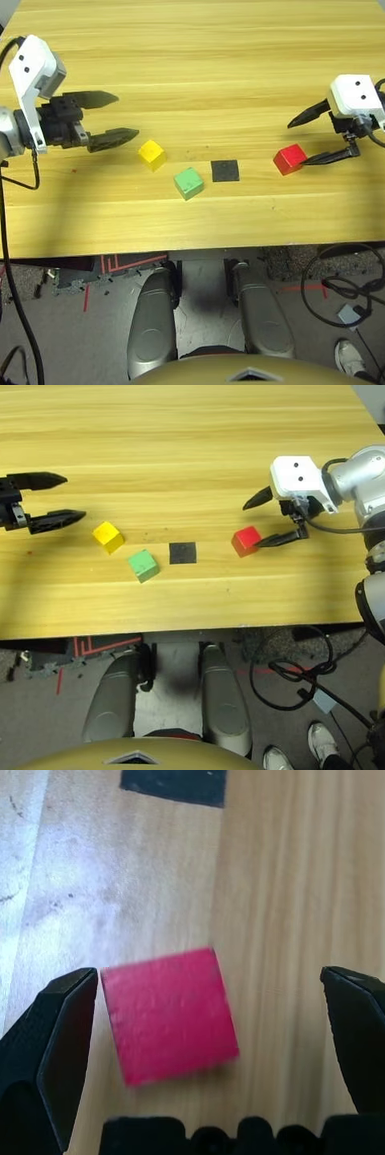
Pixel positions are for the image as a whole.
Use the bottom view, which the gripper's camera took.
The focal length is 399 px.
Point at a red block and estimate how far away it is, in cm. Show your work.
Location: (169, 1016)
Edges: (157, 958), (183, 1076)
Apparent size = √((183 − 157)² + (1076 − 958)²) = 121 px
Physical size ≈ 3.7 cm
Distance from the camera = focal length × physical size / apparent size = 399 × 3.7 / 121 = 12.2 cm
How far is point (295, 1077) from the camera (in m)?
0.164
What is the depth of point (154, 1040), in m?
0.122
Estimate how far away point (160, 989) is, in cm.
12.4
